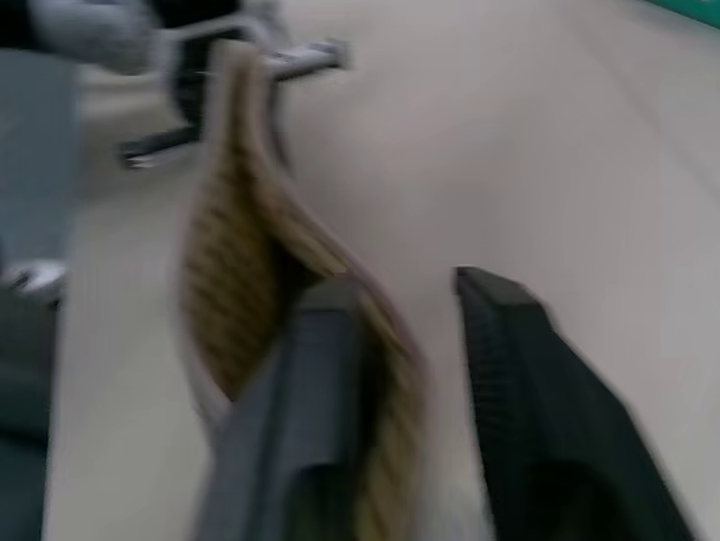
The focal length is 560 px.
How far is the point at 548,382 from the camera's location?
66 mm

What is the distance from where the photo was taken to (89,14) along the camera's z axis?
0.288 metres

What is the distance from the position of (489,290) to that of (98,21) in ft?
0.952

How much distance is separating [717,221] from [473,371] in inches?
12.68

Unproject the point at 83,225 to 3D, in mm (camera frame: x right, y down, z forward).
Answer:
(-155, -25, 314)

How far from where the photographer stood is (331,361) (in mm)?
68

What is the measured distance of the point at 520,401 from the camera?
0.215 feet

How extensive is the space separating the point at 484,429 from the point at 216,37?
24.8 centimetres

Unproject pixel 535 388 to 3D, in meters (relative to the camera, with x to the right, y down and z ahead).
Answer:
(0.021, 0.014, 0.065)

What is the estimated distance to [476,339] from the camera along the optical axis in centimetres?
8.4

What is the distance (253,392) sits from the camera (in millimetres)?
67

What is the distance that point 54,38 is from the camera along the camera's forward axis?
0.974 ft

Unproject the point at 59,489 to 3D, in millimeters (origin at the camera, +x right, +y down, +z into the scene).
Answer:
(-127, 93, 242)

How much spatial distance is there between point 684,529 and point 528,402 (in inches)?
0.78

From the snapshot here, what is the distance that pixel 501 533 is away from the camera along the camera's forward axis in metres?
0.070

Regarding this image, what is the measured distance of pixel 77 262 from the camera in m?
0.299
